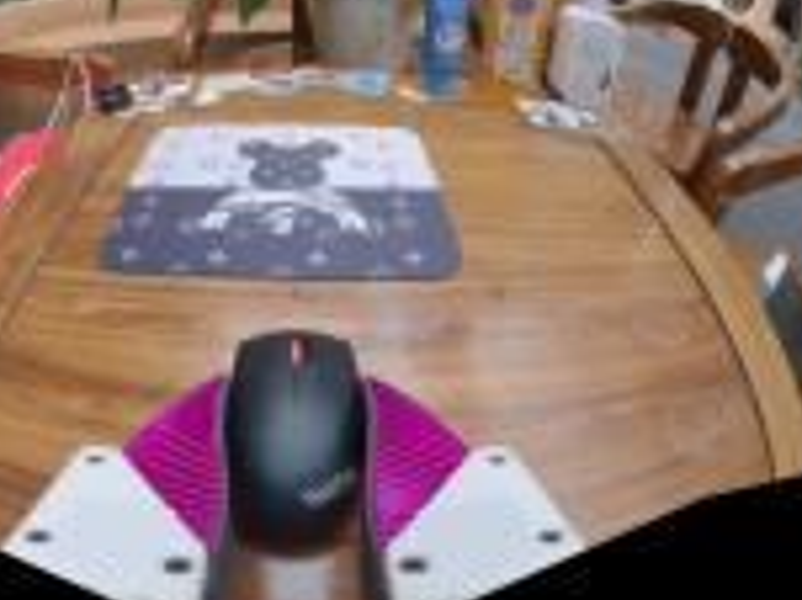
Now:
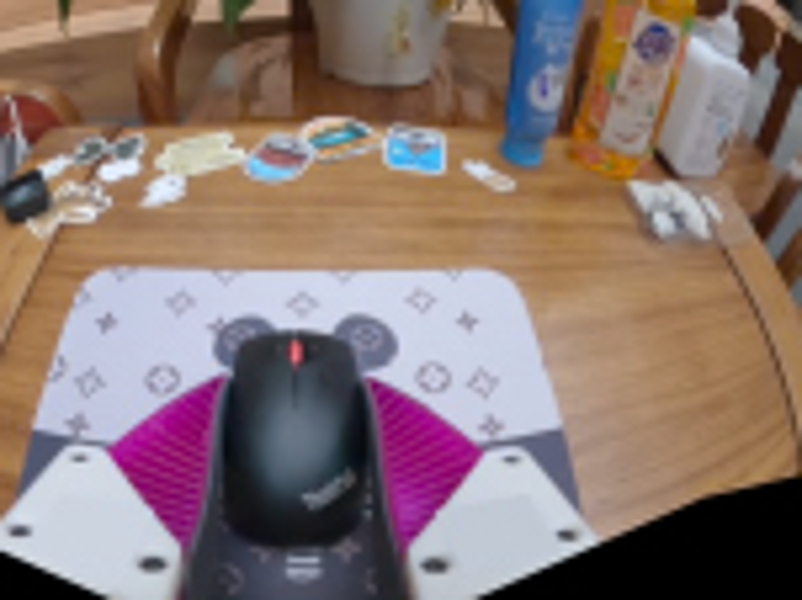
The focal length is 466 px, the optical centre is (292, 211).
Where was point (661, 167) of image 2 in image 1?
[549, 93]
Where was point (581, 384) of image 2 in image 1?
[455, 177]
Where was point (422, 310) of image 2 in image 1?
[356, 141]
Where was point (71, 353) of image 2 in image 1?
[153, 158]
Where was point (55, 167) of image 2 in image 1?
[131, 89]
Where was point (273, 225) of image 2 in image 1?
[273, 110]
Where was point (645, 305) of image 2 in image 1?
[513, 154]
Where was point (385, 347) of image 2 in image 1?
[333, 152]
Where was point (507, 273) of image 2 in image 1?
[413, 132]
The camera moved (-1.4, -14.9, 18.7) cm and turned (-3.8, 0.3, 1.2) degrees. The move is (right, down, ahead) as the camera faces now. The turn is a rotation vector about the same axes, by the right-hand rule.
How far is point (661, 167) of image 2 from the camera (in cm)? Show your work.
In image 1: (549, 93)
Lens distortion: too large to triangulate
Depth ≈ 34.1 cm
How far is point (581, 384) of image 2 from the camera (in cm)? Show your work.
In image 1: (455, 177)
Lens distortion: too large to triangulate
Depth ≈ 19.6 cm
